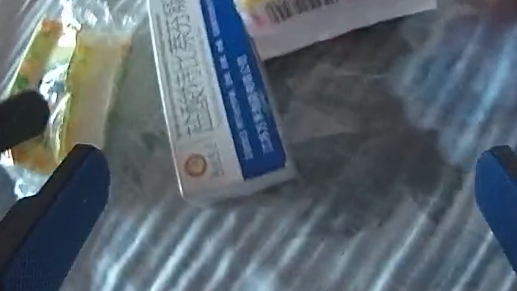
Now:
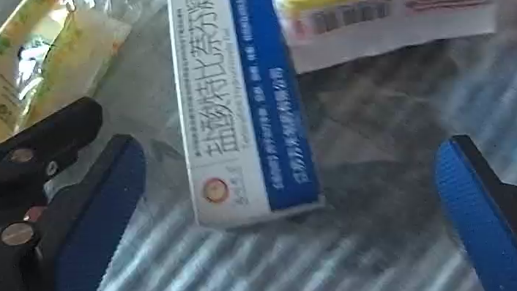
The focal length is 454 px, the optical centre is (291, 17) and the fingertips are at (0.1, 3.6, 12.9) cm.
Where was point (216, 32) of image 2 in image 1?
[190, 31]
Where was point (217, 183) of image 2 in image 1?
[197, 159]
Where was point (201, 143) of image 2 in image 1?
[182, 126]
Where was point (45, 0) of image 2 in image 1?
[50, 34]
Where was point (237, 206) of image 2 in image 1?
[215, 177]
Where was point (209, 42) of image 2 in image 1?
[184, 39]
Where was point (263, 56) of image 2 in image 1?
[230, 47]
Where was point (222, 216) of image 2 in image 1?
[202, 188]
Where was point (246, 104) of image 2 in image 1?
[218, 89]
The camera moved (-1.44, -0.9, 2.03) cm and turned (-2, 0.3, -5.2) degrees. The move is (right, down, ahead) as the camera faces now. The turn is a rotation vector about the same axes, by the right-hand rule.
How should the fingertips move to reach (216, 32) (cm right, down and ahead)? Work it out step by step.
Same point in image 1: (190, 31)
Lens distortion: small
With the camera's turn undone = (190, 31) rotated by (2, -0.3, 5.2) degrees = (187, 6)
Parallax in x = 187 - 216 = -29 px
Pixels from centre = 187 - 291 = -104 px
Depth = (focal length * move right - pixels from centre * move ahead) / parallax = (454 * (-1.44) - (-104) * 2.03) / (-29) = (-653.76 - (-211.12)) / (-29) = -442.64 / (-29) = 15.3 cm
Right of the camera = (x - centre x) * depth / focal length = (216 - 291) * 15.3 / 454 = -2.5 cm
Down from the camera = (y - centre y) * depth / focal length = (32 - 17) * 15.3 / 454 = 0.5 cm
Offset = (right, down, depth) - fingertips = (-2.5, 0.5, 15.3) - (0.1, 3.6, 12.9) = (-2.6, -3.1, 2.4) cm
Between the fingers? no
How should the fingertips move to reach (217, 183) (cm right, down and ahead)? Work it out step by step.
Same point in image 1: (197, 159)
Lens distortion: large, but it has little effect on this depth
With the camera's turn undone = (197, 159) rotated by (2, -0.3, 5.2) degrees = (184, 133)
Parallax in y = 133 - 183 = -50 px
Pixels from centre = 133 - 17 = 116 px
Depth = (focal length * move down - pixels from centre * move ahead) / parallax = (454 * (-0.9) - 116 * 2.03) / (-50) = (-408.6 - 235.48) / (-50) = -644.08 / (-50) = 12.9 cm
Right of the camera: about -2.2 cm
Down from the camera: about 5.0 cm
Offset = (right, down, depth) - fingertips = (-2.2, 5.0, 12.9) - (0.1, 3.6, 12.9) = (-2.3, 1.4, 0.0) cm
Between the fingers? maybe
